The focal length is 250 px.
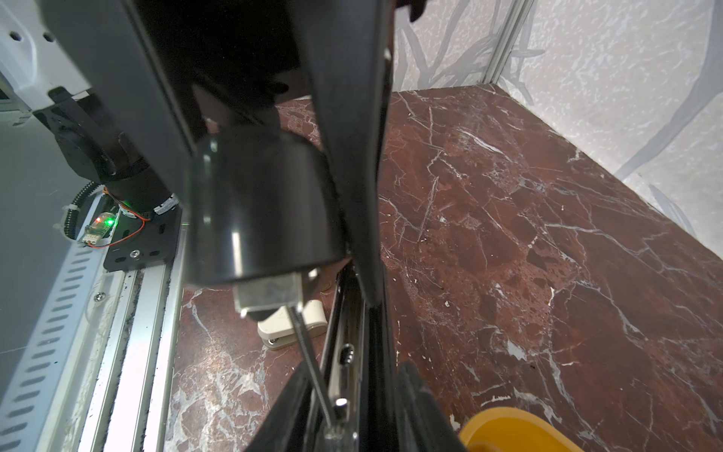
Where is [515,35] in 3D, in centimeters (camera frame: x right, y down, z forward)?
(40.1, -44.2, 62.5)

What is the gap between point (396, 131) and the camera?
50.8cm

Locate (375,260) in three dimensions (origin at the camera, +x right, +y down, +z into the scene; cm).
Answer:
(0.6, 0.7, 6.1)

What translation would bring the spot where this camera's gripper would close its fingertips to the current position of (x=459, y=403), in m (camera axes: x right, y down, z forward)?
(0.101, 0.103, 0.142)

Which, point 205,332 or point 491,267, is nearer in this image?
point 205,332

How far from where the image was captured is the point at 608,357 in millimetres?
270

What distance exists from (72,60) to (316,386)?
0.281 feet

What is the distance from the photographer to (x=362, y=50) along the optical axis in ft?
0.147

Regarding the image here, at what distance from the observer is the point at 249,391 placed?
23.4 centimetres

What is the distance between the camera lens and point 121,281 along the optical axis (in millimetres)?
287

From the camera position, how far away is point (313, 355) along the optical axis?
0.062 metres

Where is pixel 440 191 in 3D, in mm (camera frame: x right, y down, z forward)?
(143, -54, 410)

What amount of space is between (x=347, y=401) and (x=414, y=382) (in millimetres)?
22

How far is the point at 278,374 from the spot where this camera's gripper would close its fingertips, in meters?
0.183

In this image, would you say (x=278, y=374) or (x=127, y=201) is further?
(x=127, y=201)

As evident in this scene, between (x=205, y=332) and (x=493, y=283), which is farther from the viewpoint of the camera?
(x=493, y=283)

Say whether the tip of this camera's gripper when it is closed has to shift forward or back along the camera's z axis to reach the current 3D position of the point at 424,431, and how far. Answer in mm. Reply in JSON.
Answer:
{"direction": "back", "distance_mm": 32}

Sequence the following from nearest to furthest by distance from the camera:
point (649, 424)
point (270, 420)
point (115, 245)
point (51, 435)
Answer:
point (270, 420), point (51, 435), point (649, 424), point (115, 245)

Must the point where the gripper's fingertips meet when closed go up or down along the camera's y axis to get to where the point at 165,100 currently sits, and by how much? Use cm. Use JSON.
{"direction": "up", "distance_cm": 7.5}

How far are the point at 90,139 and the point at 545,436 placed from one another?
1.413 ft

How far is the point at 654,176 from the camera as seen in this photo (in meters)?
0.440

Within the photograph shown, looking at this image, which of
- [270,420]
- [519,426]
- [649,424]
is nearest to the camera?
[270,420]

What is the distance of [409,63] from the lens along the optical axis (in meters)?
0.637

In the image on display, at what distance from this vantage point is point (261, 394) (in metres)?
0.233

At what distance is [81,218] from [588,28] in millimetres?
902

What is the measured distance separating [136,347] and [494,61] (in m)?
0.891

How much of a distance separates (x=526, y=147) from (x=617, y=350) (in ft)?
1.166
